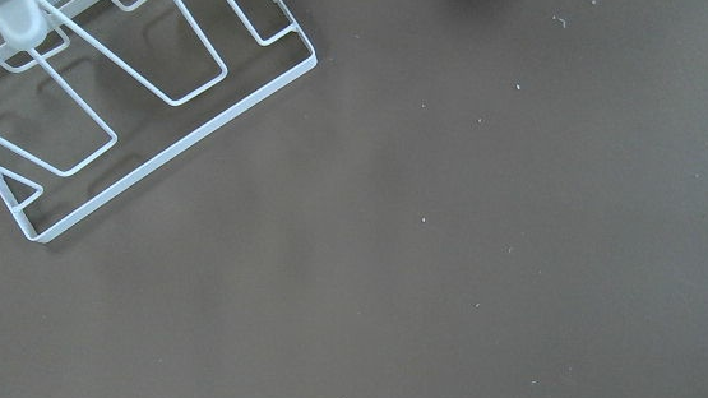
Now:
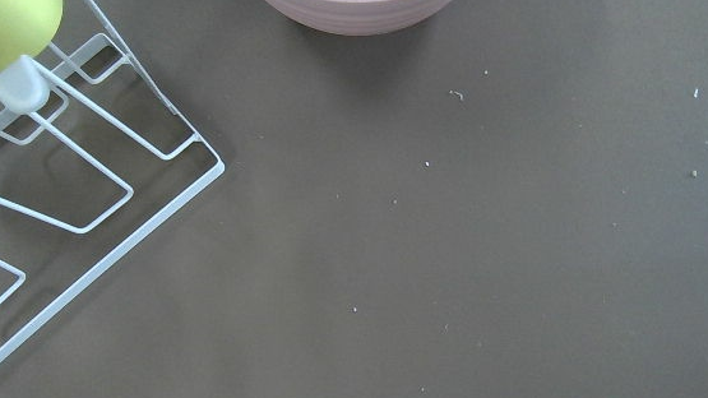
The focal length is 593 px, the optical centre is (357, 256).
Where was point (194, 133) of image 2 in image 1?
[292, 22]
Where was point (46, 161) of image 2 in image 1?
[146, 31]
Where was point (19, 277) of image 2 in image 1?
[112, 138]
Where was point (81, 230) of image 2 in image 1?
[174, 102]
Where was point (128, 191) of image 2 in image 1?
[222, 71]
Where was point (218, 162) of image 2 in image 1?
[312, 55]
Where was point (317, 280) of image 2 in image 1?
[390, 185]
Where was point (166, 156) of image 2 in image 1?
[263, 41]
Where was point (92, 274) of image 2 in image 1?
[178, 147]
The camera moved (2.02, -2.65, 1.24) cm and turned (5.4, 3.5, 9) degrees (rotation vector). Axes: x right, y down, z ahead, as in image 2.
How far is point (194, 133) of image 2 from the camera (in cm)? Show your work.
Same point in image 1: (292, 22)
Lens distortion: small
With the camera's turn undone = (292, 22) rotated by (-5.4, -3.5, -9) degrees = (227, 98)
Shift in y = 98 - 133 = -35 px
Pixels from centre = 98 - 256 = -158 px
Depth = (focal length * move down - pixels from centre * move ahead) / shift = (593 * (-2.65) - (-158) * 1.24) / (-35) = (-1571.45 - (-195.92)) / (-35) = -1375.53 / (-35) = 39.3 cm
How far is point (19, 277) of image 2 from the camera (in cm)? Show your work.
Same point in image 1: (112, 138)
Lens distortion: small
With the camera's turn undone = (112, 138) rotated by (-5.4, -3.5, -9) degrees = (60, 236)
Shift in x = 60 - 19 = 41 px
Pixels from centre = 60 - 357 = -297 px
Depth = (focal length * move right - pixels from centre * move ahead) / shift = (593 * 2.02 - (-297) * 1.24) / 41 = (1197.86 - (-368.28)) / 41 = 1566.14 / 41 = 38.2 cm
